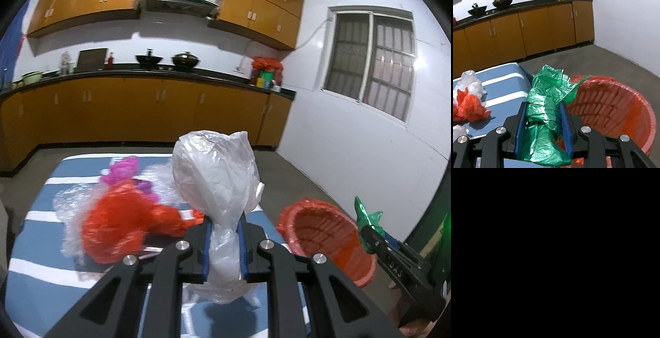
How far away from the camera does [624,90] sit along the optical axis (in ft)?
1.102

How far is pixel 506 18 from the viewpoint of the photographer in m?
1.435

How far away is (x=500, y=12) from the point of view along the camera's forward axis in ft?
4.477

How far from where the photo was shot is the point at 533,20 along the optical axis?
5.198ft

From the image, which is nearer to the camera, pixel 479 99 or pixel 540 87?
pixel 540 87

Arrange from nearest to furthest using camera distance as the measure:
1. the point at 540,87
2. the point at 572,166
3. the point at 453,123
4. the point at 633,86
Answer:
the point at 540,87
the point at 572,166
the point at 453,123
the point at 633,86

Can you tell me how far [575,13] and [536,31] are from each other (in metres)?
0.664

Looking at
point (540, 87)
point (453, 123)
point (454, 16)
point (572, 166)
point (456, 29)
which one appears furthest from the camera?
point (454, 16)

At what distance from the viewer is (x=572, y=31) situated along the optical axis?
1.872 m

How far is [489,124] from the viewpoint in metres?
0.273

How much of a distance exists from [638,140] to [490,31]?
1.781m

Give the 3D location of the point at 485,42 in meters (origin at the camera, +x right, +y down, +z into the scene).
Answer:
(-0.938, -0.545, 1.473)

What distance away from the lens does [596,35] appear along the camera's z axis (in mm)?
1980

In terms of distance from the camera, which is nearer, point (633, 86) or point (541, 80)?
point (541, 80)

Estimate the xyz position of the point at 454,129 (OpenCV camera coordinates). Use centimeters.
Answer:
(-21.0, 10.4, 19.9)

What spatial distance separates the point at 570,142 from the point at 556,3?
1.887 meters

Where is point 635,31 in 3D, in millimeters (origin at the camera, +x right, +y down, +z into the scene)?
(957, -594, 1245)

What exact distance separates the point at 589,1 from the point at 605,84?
189.2 centimetres

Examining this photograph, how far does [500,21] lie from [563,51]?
1041 millimetres

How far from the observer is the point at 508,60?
5.688 ft

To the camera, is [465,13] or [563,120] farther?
[465,13]

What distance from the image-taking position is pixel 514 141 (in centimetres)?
7.1

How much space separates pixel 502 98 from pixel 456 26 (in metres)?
1.614
